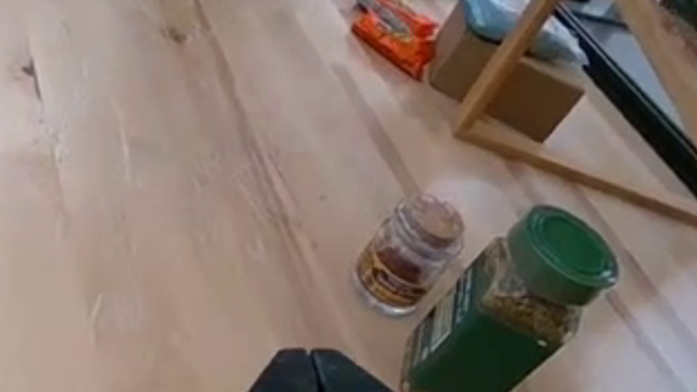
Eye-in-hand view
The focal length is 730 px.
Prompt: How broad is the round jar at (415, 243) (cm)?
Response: 3.9 centimeters

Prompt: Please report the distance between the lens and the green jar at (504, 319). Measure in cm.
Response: 30.3 centimeters

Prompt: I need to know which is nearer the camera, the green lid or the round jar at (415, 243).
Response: The green lid

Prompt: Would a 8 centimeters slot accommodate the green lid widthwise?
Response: Yes

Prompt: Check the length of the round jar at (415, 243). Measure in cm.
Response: 6.3 centimeters

